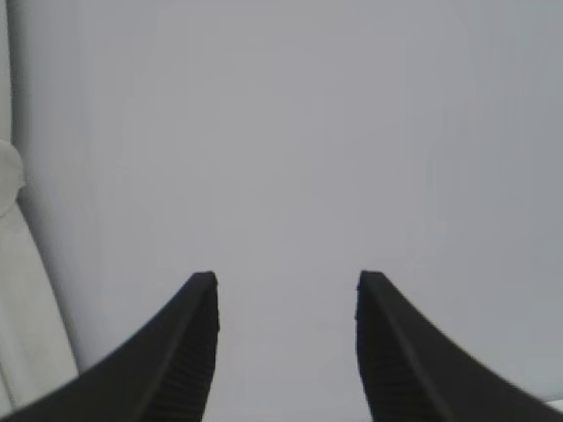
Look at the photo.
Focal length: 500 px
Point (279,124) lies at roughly 0.52m from the camera.
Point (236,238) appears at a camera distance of 0.56m.
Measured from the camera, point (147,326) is 0.09m away.
